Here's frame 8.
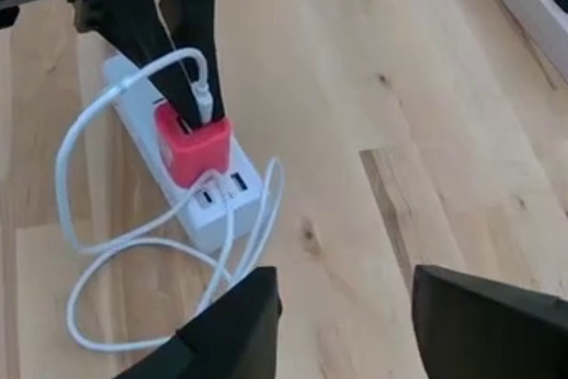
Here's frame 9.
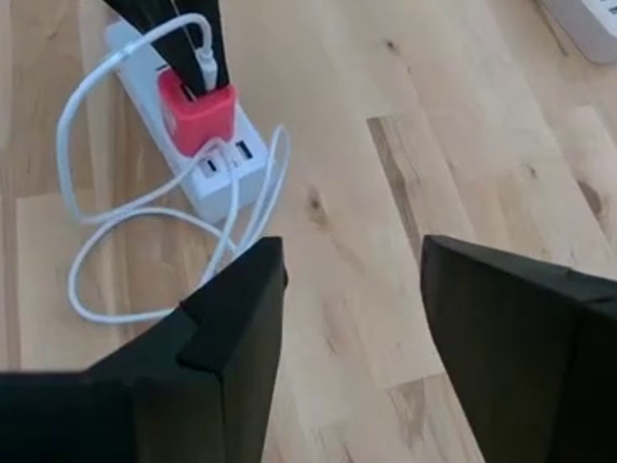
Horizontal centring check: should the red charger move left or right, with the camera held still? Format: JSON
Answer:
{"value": "right"}
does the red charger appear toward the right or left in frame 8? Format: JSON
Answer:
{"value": "left"}
